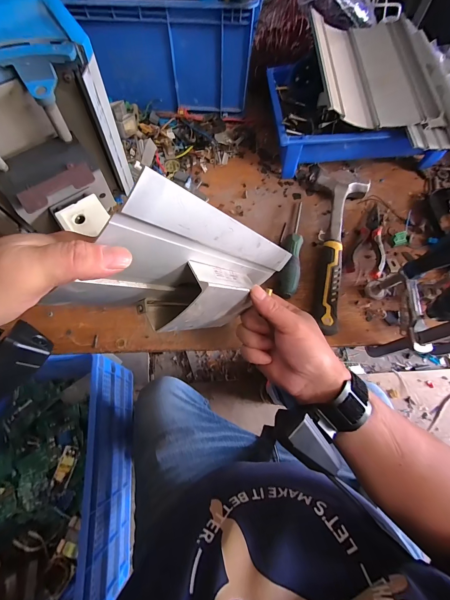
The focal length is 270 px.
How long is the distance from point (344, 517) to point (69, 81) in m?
0.547

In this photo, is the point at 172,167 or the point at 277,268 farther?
the point at 172,167

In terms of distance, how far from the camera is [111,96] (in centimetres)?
54.7

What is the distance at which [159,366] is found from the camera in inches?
42.32

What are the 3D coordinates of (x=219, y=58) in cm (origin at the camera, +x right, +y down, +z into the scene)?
(-1.2, -43.8, 47.7)

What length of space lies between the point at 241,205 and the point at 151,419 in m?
0.447

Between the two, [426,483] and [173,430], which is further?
[173,430]

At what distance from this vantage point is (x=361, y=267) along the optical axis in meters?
0.456

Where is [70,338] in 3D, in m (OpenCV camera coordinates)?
(-0.234, 0.057, 0.405)

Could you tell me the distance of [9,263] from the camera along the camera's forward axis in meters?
0.125

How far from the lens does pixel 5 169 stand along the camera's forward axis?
1.000 feet

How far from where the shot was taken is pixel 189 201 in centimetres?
16.9

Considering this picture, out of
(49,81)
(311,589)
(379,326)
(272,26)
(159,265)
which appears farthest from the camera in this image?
(272,26)

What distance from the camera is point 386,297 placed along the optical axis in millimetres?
445

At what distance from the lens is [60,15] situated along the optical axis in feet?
0.856

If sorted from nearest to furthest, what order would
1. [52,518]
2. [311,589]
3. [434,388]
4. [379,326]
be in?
[311,589]
[379,326]
[52,518]
[434,388]

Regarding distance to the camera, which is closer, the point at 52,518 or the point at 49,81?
the point at 49,81

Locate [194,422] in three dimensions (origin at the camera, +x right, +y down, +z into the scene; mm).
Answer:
(-61, 232, 530)

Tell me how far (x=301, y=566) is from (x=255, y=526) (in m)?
0.046

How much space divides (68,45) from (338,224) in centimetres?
42.6

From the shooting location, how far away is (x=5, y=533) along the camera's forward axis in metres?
0.746

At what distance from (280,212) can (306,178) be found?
9.6 cm

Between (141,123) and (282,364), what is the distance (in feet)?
1.844
